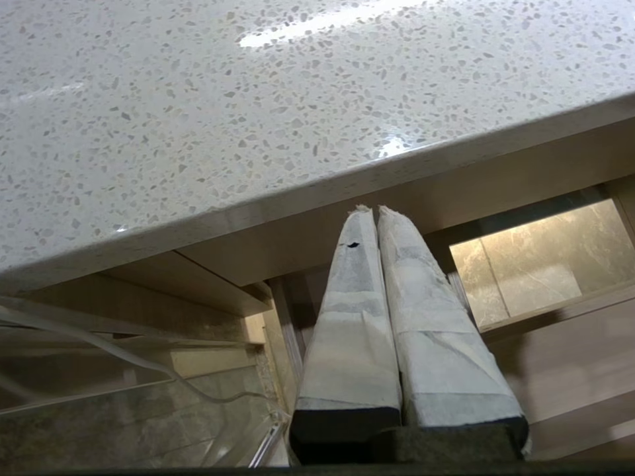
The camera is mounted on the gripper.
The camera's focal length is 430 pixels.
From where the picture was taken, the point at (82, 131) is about 8.9 inches away.
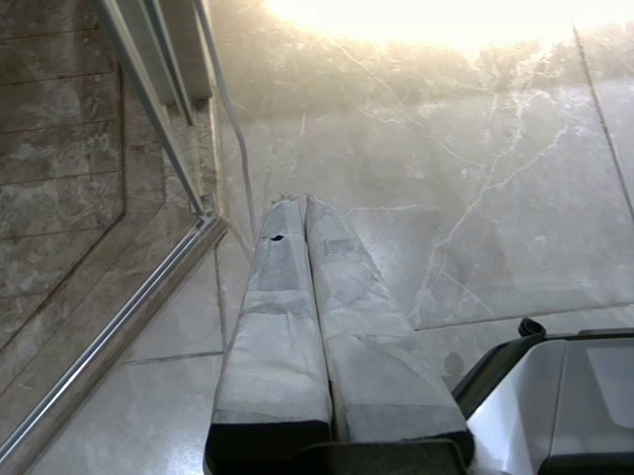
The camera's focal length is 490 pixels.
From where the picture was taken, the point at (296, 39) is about 29.5 inches away.
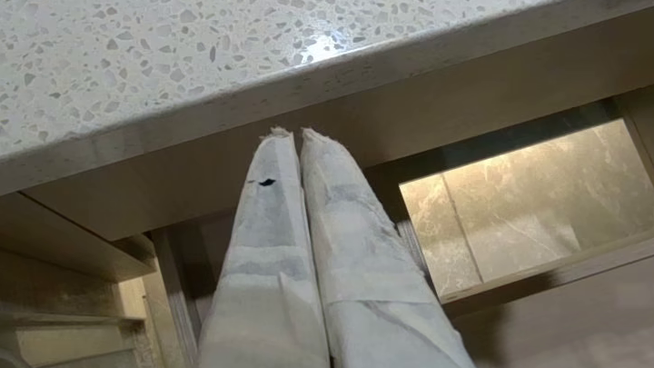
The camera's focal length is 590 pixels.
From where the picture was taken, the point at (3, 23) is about 8.0 inches away.
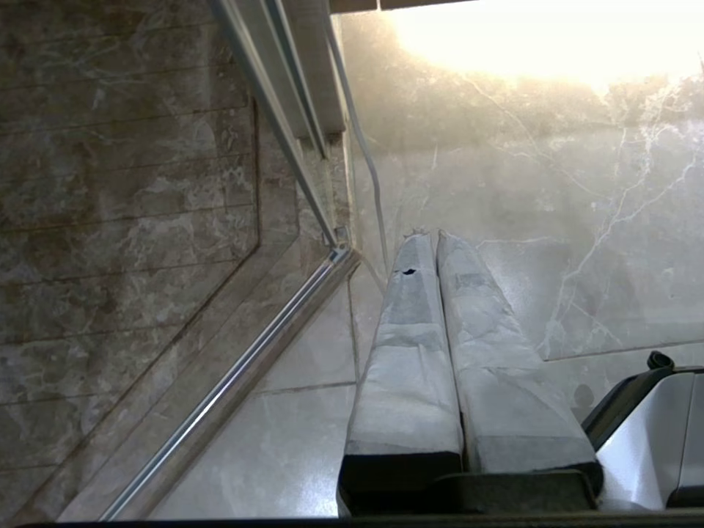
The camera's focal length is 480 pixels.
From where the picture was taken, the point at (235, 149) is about 28.0 inches away.
